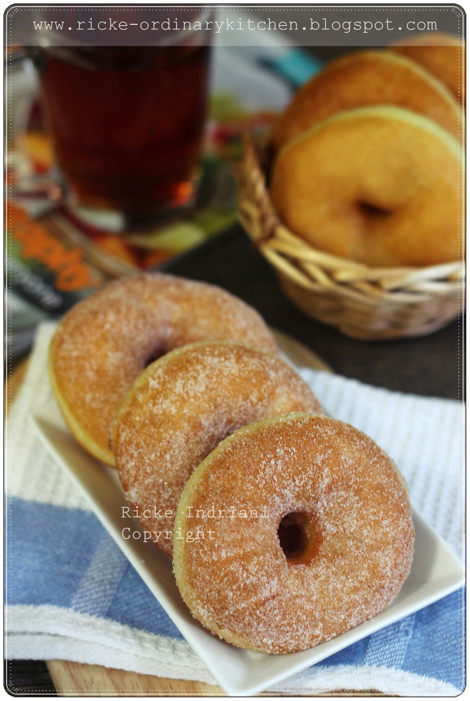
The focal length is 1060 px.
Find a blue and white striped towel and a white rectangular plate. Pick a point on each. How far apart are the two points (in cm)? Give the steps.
Blue and white striped towel: pixel (132, 621), depth: about 39.4 cm
White rectangular plate: pixel (163, 585), depth: about 37.3 cm
Offset across the image: about 2.2 cm
Depth offset = 39.4 - 37.3 = 2.1 cm
Straight-line distance = sqrt(offset across the image^2 + depth offset^2) = sqrt(2.2^2 + 2.1^2) = 3.0 cm
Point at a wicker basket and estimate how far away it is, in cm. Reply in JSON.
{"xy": [345, 278], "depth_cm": 46.0}
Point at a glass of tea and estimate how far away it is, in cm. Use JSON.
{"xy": [127, 122], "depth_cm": 49.8}
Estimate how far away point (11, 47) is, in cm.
49.5
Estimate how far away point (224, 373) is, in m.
0.382
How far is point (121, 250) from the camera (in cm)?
55.0
